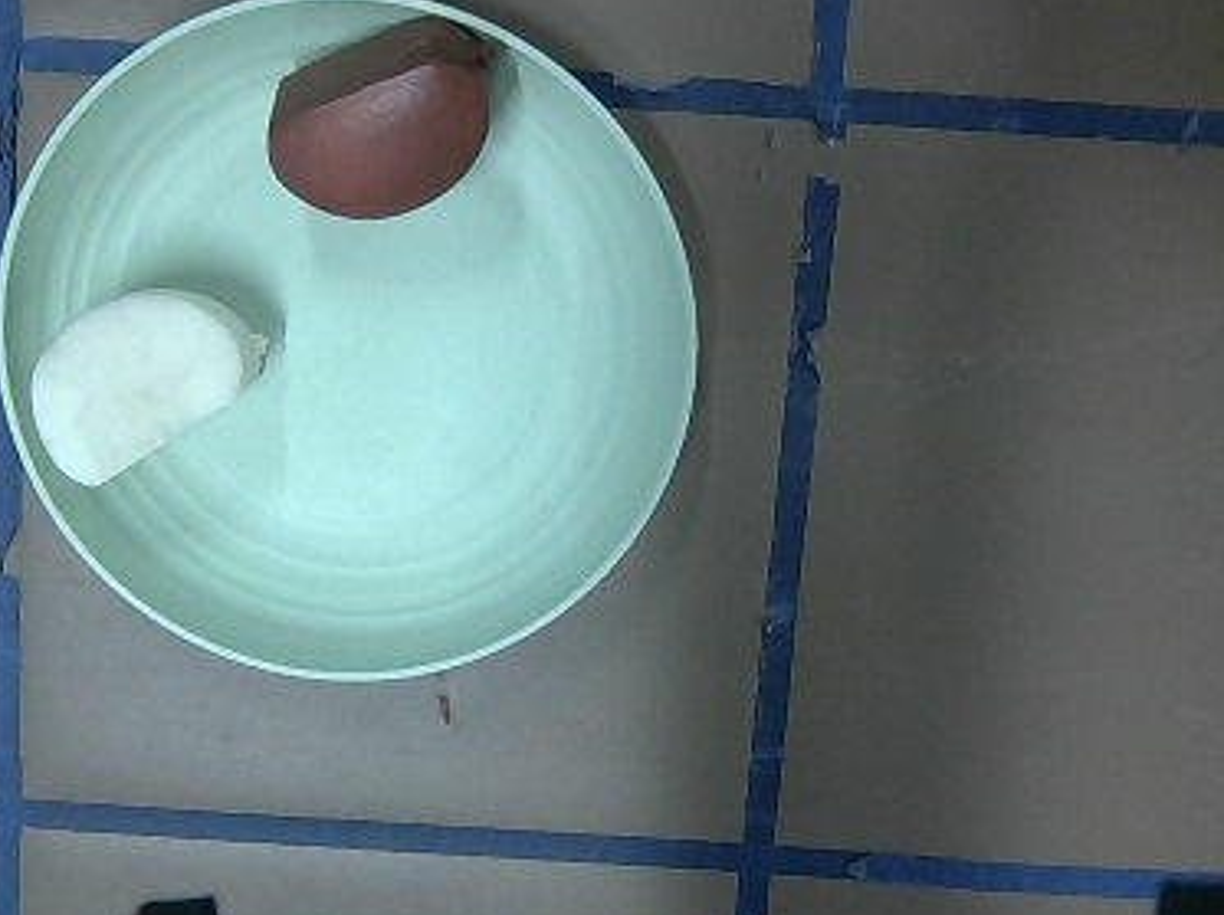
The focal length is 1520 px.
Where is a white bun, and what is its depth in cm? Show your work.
Position in the image: (142, 385)
Edges: (38, 435), (232, 311)
Span in pixels = sqrt((232 - 38)^2 + (435 - 311)^2) = 230 px
Actual span: about 6.2 cm
Depth = focal length * actual span / span in pixels = 1520 * 6.2 / 230 = 41.0 cm
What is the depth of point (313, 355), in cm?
45.2
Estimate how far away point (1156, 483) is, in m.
0.463
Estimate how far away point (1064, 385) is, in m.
0.457
